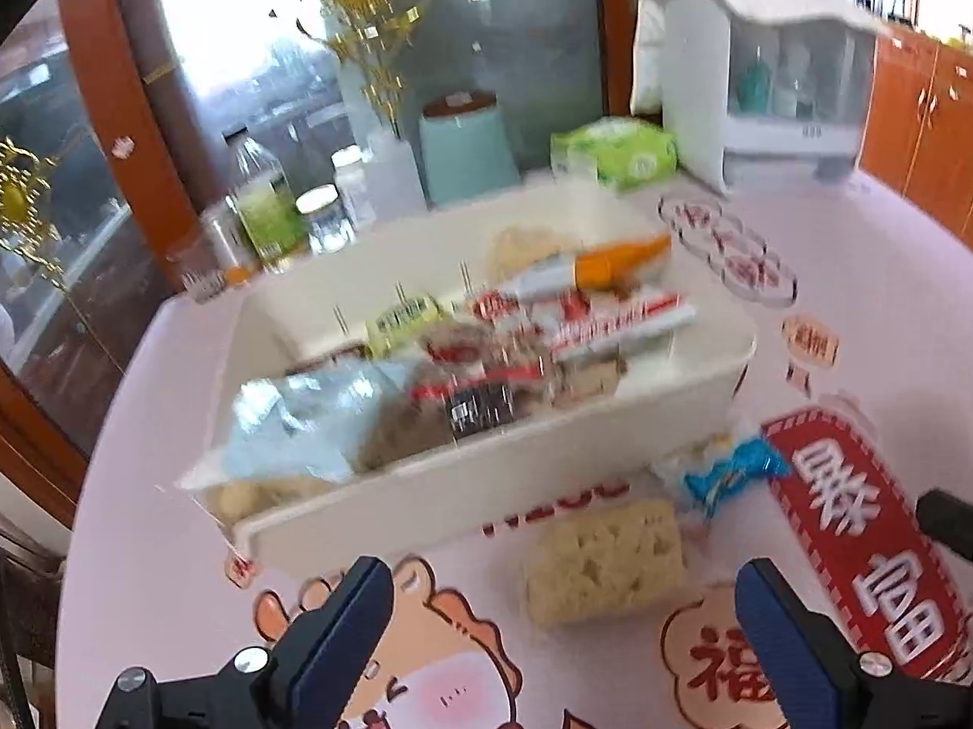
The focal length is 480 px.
the spot where the white tray located at (x=675, y=395) is: what camera-relative move (left/right, up/down, forward/back) gets the small brown puffed snack located at (x=606, y=562) there? (in cm)
right: 3.4; up: 8.3; back: 0.1
Is the small brown puffed snack less than 10 cm in width? Return a boolean.
True
